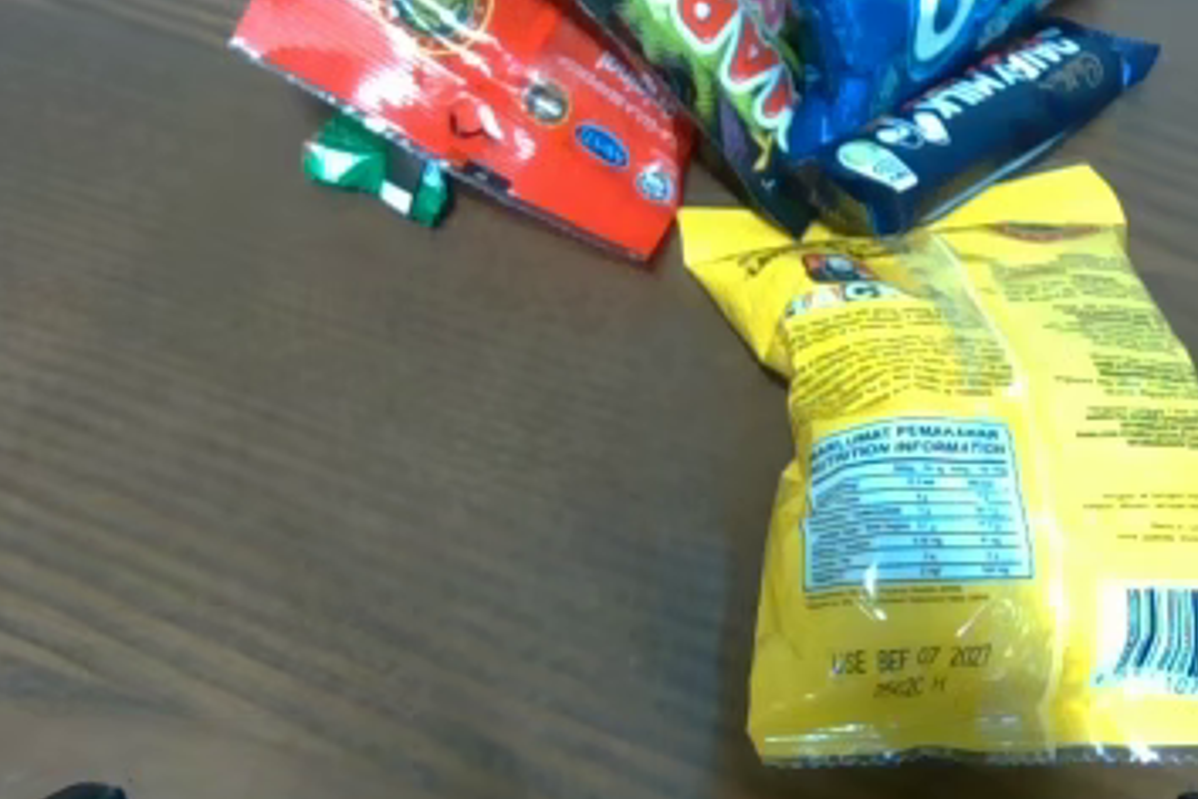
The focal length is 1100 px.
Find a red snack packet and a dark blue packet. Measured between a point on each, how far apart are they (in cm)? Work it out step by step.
Red snack packet: at (401, 18), depth ≈ 26.3 cm
Dark blue packet: at (972, 133), depth ≈ 28.5 cm
Difference in the image plane ≈ 14.5 cm
Depth difference = 28.5 - 26.3 = 2.2 cm
Total distance = √(difference in the image plane² + depth difference²) = √(14.5² + 2.2²) = 14.7 cm
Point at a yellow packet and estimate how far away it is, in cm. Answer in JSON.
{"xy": [1023, 607], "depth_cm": 19.2}
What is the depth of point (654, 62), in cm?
27.1
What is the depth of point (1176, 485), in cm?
20.6
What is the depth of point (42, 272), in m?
0.26
